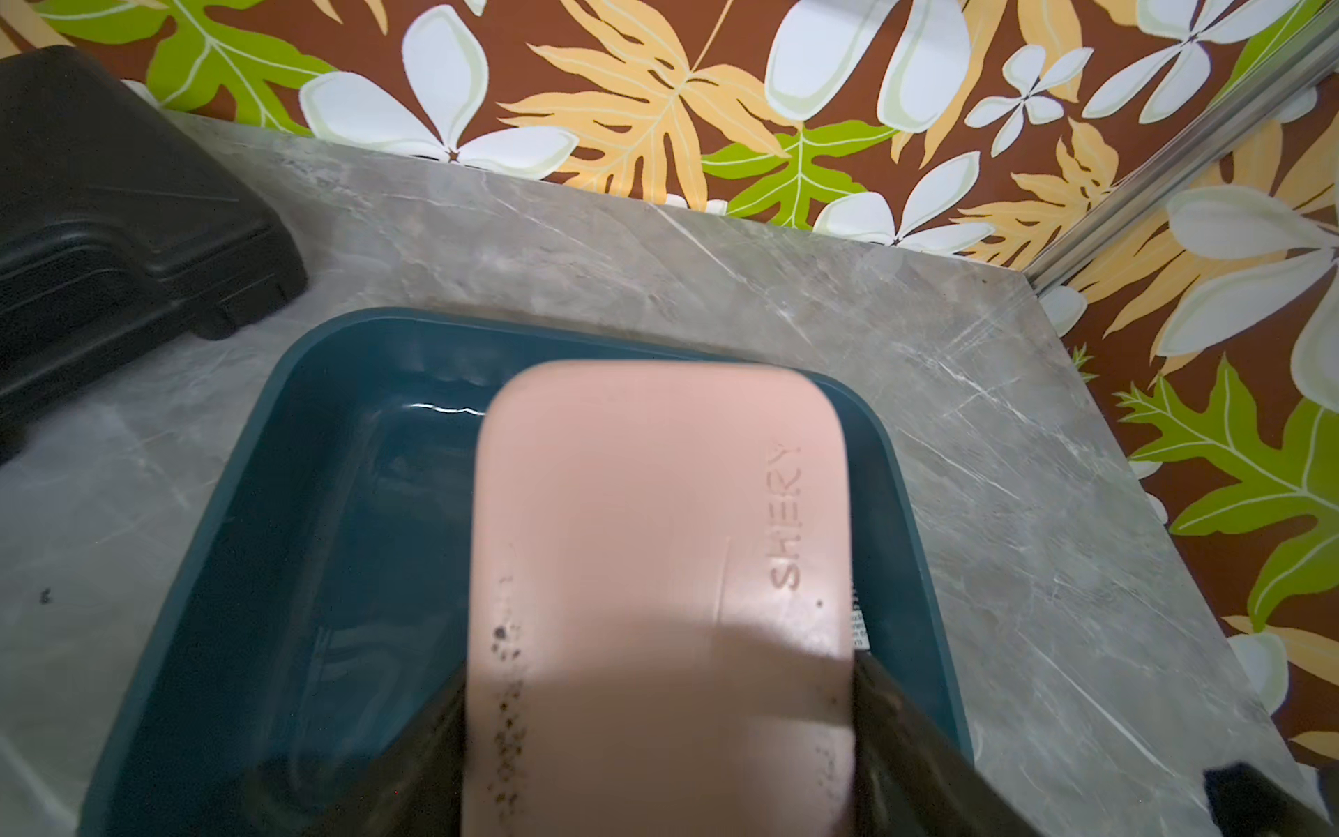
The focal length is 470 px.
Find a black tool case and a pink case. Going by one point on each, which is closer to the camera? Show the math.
Black tool case: pixel (146, 251), depth ≈ 24.2 cm
Pink case: pixel (657, 687), depth ≈ 7.3 cm
Comparison: 7.3 < 24.2
Closer: pink case
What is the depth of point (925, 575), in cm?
27.2
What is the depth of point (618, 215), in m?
0.446
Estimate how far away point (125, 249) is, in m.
0.241
